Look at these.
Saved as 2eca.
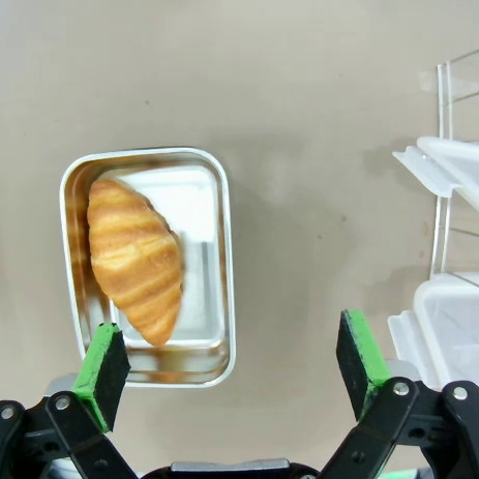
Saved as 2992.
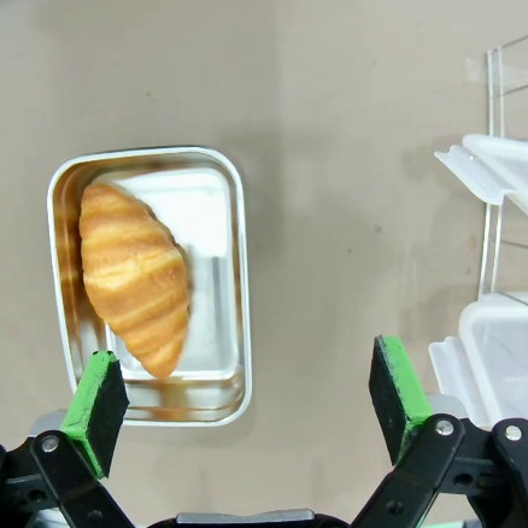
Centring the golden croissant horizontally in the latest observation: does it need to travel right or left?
right
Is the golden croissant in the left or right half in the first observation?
left
